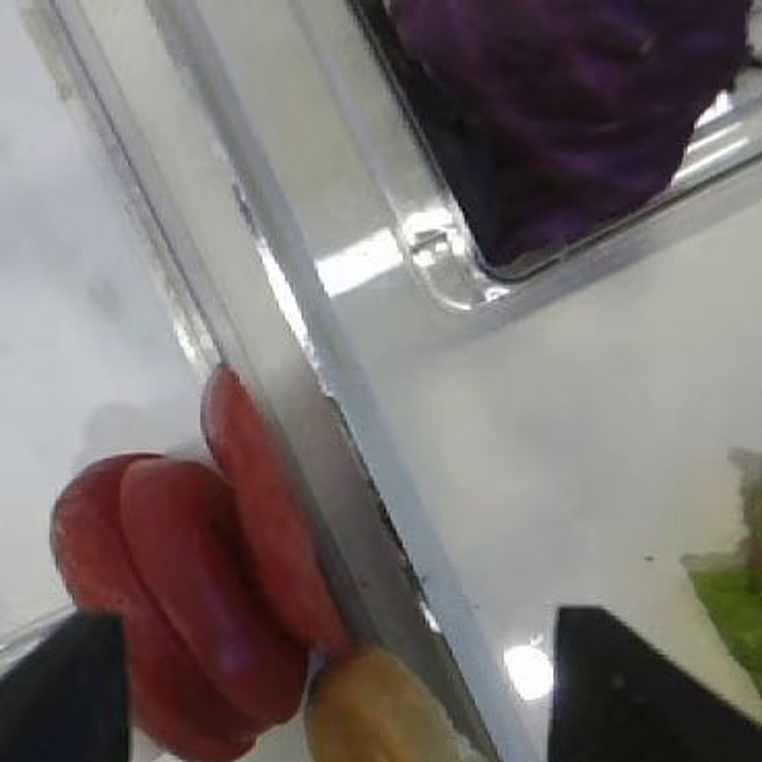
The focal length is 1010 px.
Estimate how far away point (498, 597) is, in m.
0.286
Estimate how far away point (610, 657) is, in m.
0.101
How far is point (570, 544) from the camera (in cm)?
28.3
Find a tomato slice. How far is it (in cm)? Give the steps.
Location: (180, 517)
Edges: (150, 460), (273, 724)
Apparent size = √((273 - 150)² + (724 - 460)²) = 291 px
True size ≈ 7.1 cm
Distance = focal length × true size / apparent size = 1010 × 7.1 / 291 = 24.6 cm
